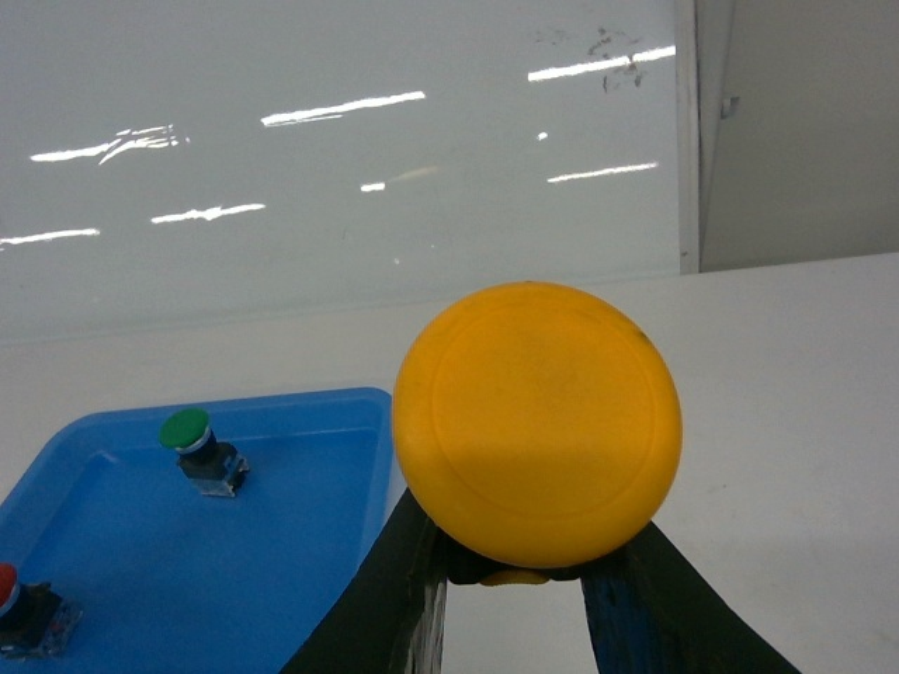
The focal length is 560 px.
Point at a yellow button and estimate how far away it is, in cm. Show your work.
Position in the image: (538, 410)
Edges: (394, 425), (680, 425)
Span in the image = 680 − 394 = 286 px
Real span ≈ 3.6 cm
Depth = focal length × real span / span in the image = 560 × 3.6 / 286 = 7.0 cm
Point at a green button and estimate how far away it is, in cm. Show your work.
Position in the image: (186, 427)
Edges: (161, 440), (208, 416)
Span in the image = √((208 − 161)² + (440 − 416)²) = 53 px
Real span ≈ 3.9 cm
Depth = focal length × real span / span in the image = 560 × 3.9 / 53 = 41.2 cm
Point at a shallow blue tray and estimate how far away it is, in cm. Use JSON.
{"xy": [188, 582], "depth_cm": 40.5}
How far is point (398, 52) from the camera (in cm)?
55.6
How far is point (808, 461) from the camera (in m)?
0.40
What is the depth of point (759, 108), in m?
0.54
